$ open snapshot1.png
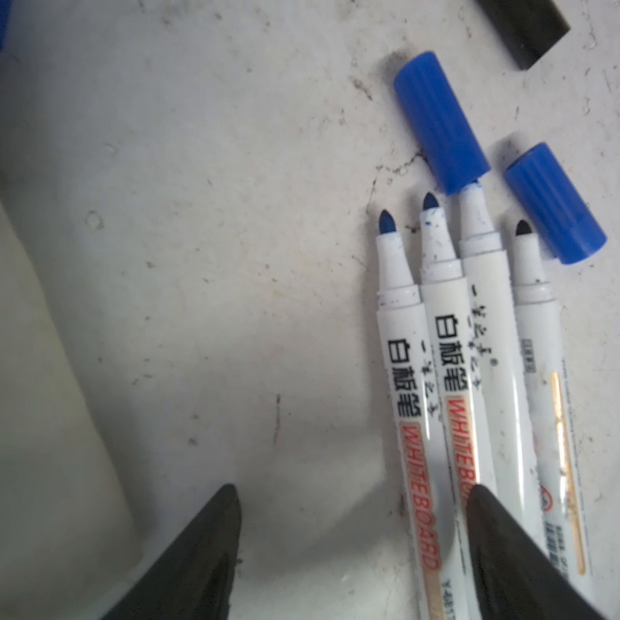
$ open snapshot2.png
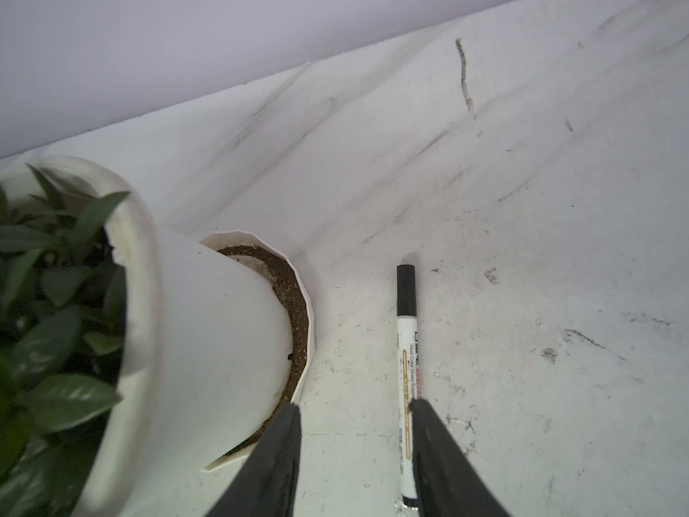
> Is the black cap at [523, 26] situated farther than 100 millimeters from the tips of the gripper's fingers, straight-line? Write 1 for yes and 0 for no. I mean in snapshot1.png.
1
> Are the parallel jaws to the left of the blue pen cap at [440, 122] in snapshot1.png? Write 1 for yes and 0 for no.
1
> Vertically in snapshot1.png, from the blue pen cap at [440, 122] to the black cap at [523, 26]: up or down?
up
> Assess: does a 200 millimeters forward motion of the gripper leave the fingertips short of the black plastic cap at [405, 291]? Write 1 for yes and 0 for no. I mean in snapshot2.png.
0
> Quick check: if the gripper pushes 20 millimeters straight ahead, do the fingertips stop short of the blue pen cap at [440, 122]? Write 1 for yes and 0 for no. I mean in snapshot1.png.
1
